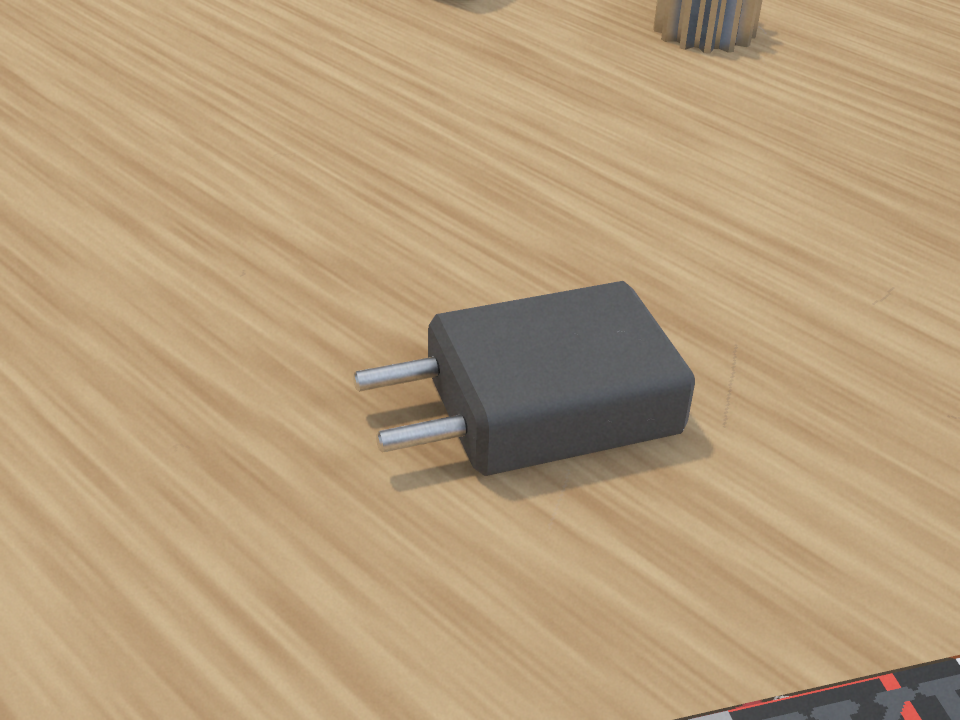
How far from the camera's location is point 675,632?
216 mm

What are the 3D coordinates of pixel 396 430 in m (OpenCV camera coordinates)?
(-0.016, 0.014, 0.239)

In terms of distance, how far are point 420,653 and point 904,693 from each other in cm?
11.8

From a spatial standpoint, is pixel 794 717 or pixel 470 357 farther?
pixel 470 357

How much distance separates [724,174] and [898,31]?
122 millimetres

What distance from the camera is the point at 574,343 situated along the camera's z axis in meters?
0.25

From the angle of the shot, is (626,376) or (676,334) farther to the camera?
(676,334)

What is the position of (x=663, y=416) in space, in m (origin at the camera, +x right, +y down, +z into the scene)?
(0.037, 0.012, 0.248)

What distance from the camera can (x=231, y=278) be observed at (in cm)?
29.5

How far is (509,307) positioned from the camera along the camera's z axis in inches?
10.22

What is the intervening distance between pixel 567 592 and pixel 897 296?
12.7cm

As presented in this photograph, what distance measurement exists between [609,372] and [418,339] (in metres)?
0.05

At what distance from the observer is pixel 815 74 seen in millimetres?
388

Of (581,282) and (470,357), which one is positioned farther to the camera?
(581,282)

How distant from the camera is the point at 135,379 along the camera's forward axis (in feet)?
0.87

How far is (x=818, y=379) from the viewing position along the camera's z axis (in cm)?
27.1

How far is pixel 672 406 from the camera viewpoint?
0.25 meters

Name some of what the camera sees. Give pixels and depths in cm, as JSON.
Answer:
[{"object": "plug", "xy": [545, 379], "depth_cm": 24.2}]
